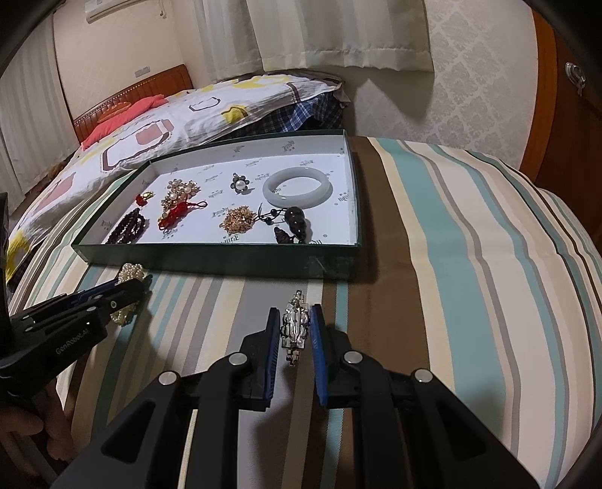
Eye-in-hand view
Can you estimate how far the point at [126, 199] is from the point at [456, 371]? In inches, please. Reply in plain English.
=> The direct distance between the point at [456, 371] and the point at [126, 199] works out to 17.0 inches.
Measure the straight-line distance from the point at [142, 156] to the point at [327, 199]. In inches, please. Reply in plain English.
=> The point at [327, 199] lies at a distance from the point at [142, 156] of about 23.3 inches.
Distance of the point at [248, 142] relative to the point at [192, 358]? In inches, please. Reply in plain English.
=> The straight-line distance between the point at [192, 358] and the point at [248, 142] is 10.9 inches.
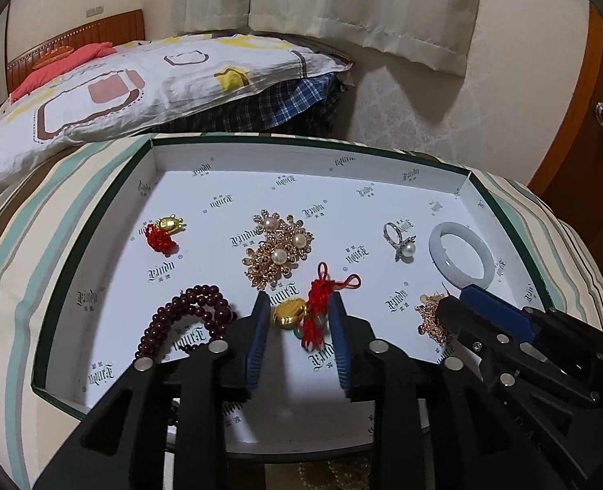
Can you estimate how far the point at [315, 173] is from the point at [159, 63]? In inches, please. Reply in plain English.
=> The direct distance between the point at [159, 63] and the point at [315, 173] works out to 22.2 inches.
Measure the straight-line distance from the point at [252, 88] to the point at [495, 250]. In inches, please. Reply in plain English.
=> The point at [495, 250] lies at a distance from the point at [252, 88] of about 22.9 inches.
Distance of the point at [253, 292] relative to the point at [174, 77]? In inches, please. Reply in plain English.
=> The straight-line distance between the point at [174, 77] and the point at [253, 292] is 21.3 inches.
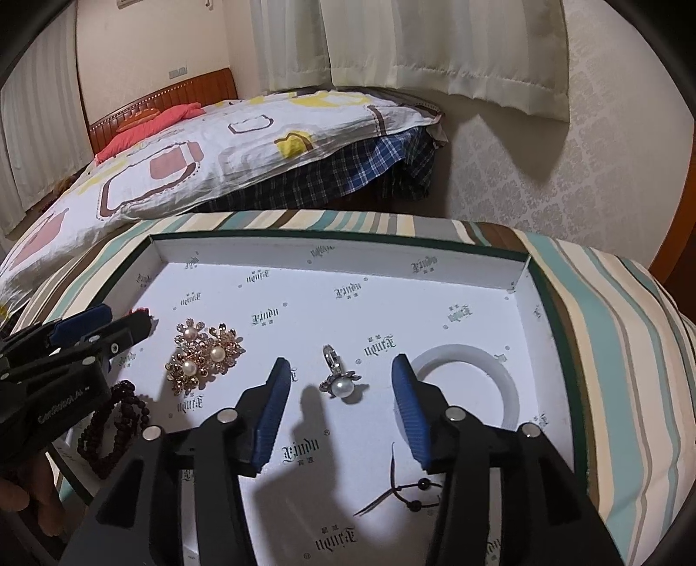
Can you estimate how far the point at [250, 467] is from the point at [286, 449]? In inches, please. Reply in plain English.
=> The direct distance between the point at [286, 449] and the point at [250, 467] works out to 2.3 inches.
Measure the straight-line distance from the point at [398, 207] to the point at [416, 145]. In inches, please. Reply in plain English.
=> The point at [416, 145] lies at a distance from the point at [398, 207] of about 14.7 inches.
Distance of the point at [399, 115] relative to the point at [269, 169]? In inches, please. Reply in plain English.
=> The straight-line distance between the point at [269, 169] and the point at [399, 115] is 15.4 inches.
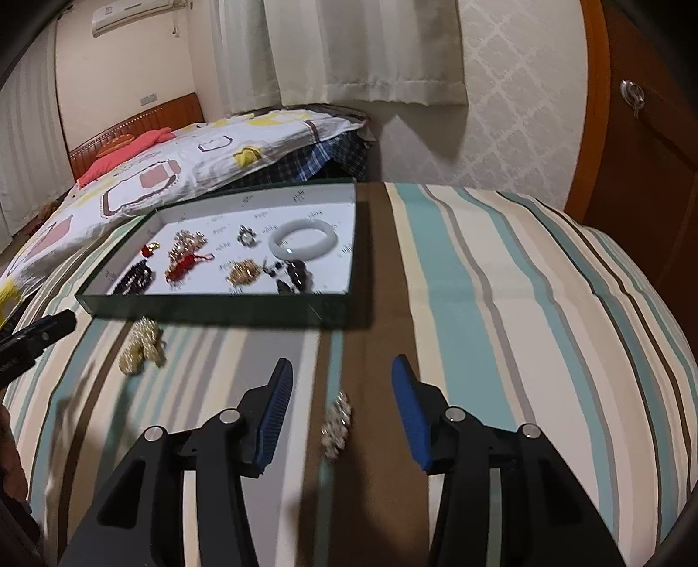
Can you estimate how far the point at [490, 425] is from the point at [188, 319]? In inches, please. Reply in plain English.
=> The direct distance between the point at [188, 319] and the point at [490, 425] works out to 9.3 inches.
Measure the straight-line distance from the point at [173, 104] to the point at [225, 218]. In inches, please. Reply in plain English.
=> The point at [225, 218] lies at a distance from the point at [173, 104] of about 101.4 inches.
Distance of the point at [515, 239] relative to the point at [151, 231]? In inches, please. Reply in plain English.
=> The straight-line distance between the point at [151, 231] and the point at [515, 239] is 20.2 inches.
